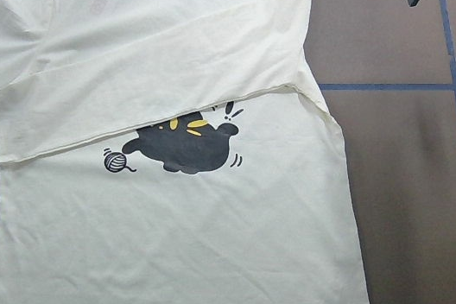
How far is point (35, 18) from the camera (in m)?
0.931
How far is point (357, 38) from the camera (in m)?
0.932
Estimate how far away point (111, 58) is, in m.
0.906
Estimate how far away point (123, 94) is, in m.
0.890
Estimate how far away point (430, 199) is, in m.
0.839
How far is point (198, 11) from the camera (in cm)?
93.5
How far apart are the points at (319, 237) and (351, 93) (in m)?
0.227
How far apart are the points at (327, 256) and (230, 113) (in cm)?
24.5
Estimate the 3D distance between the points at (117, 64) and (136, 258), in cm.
29.5
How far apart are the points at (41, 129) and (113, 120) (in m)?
0.103
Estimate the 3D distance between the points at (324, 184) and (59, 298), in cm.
38.9
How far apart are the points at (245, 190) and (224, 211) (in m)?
0.042
